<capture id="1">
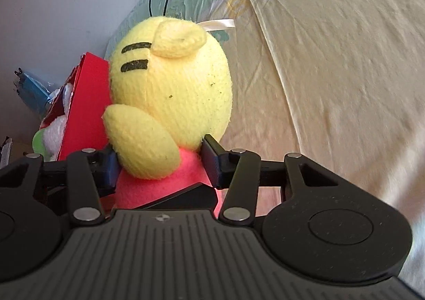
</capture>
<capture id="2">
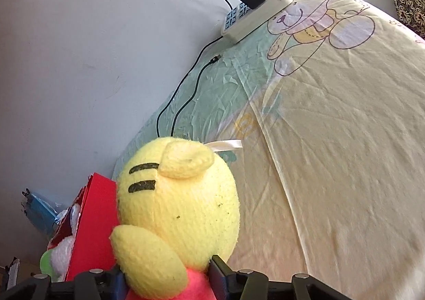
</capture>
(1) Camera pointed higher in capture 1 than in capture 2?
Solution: no
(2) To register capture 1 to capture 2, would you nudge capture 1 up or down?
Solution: down
